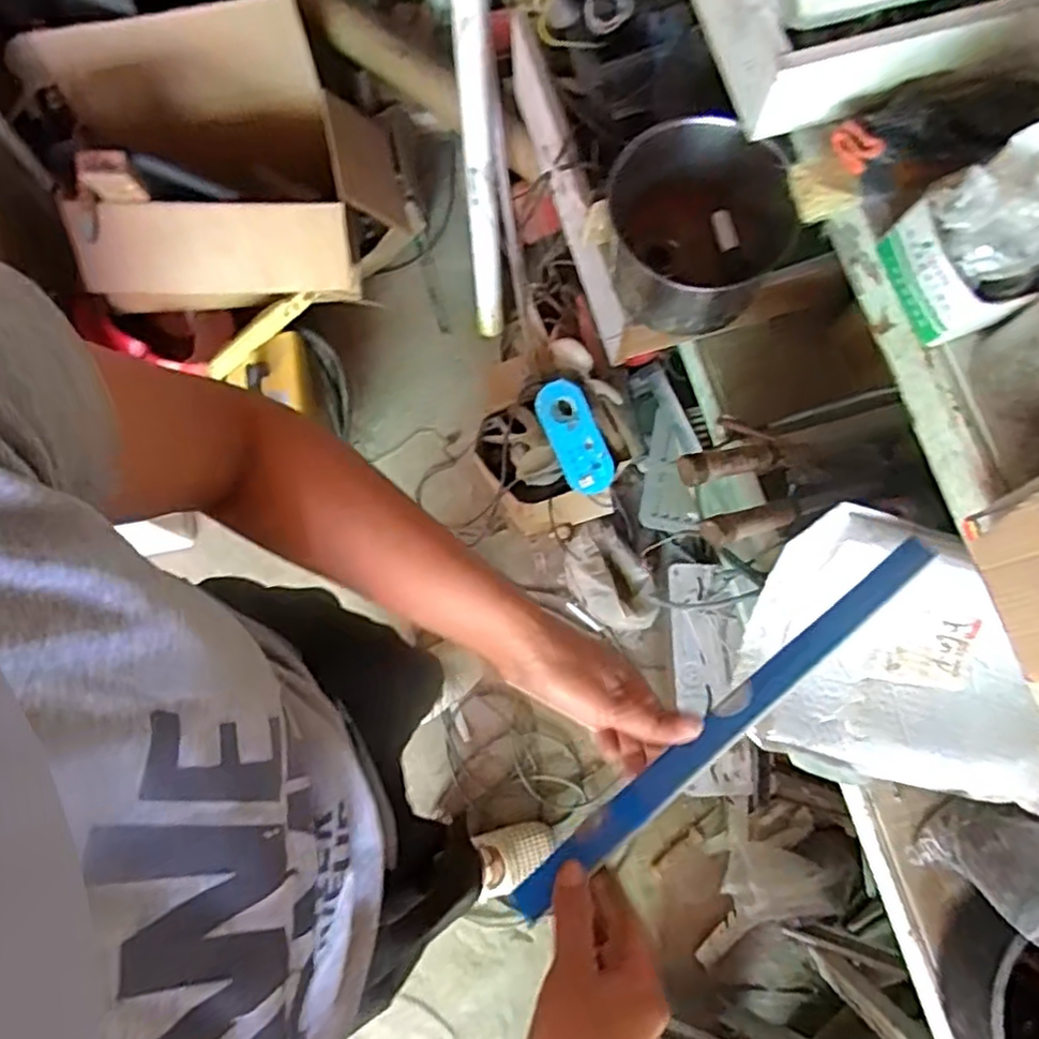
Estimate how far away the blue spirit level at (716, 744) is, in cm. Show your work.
Opposite edges: (515, 913), (928, 546)
True size ~ 35.3 cm
Size in pixels = sqrt((928 - 515)**2 + (913 - 546)**2) = 553 px
Focal length ~ 710 px
Distance from the camera = focal length * true size / size in pixels = 710 * 35.3 / 553 = 45.3 cm
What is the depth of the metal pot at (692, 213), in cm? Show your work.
Opposite edges: (703, 116), (703, 335)
True size ~ 24.2 cm
Size in pixels = 335 - 116 = 219 px
Distance from the camera = focal length * true size / size in pixels = 710 * 24.2 / 219 = 78.5 cm
